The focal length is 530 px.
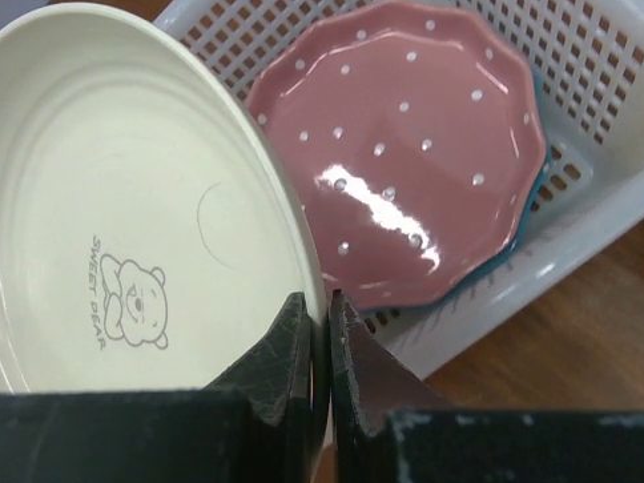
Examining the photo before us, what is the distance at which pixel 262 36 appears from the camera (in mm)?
348

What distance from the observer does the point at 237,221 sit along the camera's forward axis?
0.529ft

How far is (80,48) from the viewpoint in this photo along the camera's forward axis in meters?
0.18

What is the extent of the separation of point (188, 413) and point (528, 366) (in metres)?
0.30

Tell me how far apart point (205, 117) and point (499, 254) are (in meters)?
0.18

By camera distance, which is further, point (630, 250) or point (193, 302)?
point (630, 250)

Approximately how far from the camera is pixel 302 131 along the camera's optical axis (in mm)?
345

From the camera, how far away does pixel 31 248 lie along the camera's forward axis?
0.22 meters

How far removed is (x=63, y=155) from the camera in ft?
0.67

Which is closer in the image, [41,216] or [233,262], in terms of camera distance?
[233,262]

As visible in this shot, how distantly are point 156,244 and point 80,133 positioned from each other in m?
0.06

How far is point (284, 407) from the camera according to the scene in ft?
0.22

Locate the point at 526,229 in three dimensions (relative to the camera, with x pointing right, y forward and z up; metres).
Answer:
(0.118, 0.300, 0.007)

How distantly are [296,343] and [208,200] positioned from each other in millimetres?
80

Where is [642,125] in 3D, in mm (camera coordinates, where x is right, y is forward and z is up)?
(146, 235, 53)

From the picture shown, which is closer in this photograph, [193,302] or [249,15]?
[193,302]

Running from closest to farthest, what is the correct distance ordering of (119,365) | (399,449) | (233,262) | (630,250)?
(399,449) → (233,262) → (119,365) → (630,250)

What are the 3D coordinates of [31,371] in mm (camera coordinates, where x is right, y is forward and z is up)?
(-124, 222, -56)

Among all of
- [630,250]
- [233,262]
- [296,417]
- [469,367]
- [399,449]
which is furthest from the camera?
[469,367]

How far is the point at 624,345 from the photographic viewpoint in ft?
0.90

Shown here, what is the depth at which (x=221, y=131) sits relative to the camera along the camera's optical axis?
16.0 centimetres

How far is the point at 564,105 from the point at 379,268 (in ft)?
0.45

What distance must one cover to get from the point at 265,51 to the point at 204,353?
249mm
